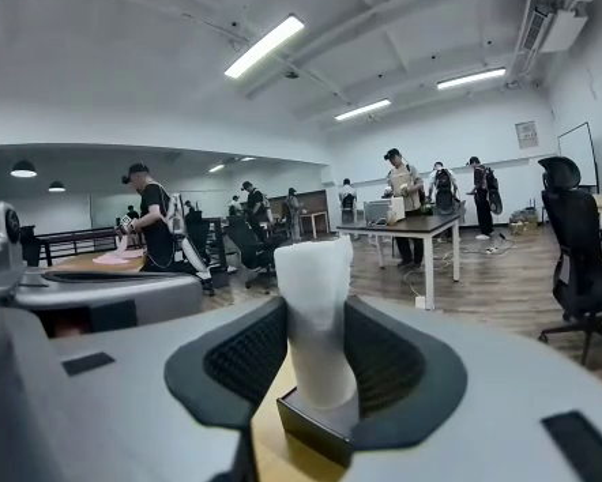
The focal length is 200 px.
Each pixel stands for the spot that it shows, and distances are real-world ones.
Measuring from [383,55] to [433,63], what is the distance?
3.398ft

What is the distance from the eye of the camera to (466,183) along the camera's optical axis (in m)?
3.680

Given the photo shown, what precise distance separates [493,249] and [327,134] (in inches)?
201.72

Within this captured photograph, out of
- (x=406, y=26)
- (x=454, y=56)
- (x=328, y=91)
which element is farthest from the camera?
(x=328, y=91)

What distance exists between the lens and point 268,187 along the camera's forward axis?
261.24 inches

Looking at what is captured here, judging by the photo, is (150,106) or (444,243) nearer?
(150,106)

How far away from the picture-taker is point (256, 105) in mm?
3641

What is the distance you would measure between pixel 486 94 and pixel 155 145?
6379mm

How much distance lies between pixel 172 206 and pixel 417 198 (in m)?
2.892

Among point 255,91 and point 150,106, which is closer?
point 150,106

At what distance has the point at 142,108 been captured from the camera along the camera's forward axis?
83.89 inches

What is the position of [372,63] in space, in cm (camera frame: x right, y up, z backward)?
(126.8, 312.6, -269.3)

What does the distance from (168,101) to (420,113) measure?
5.188 m

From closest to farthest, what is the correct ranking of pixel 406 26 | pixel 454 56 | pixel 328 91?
pixel 406 26
pixel 454 56
pixel 328 91

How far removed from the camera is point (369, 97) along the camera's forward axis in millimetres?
3658

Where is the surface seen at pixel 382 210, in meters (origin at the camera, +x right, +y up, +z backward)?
(0.893, 0.319, -2.156)

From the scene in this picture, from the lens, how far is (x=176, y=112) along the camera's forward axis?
2519mm

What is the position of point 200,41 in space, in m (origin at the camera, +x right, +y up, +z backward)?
(-1.514, 2.724, -1.939)

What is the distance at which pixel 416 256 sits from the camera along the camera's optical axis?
2.781 m

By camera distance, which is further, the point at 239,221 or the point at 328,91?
the point at 328,91

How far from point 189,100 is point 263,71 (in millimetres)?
1369

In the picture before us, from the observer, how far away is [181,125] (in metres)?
2.624

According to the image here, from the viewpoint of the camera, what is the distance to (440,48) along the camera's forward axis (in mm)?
2064
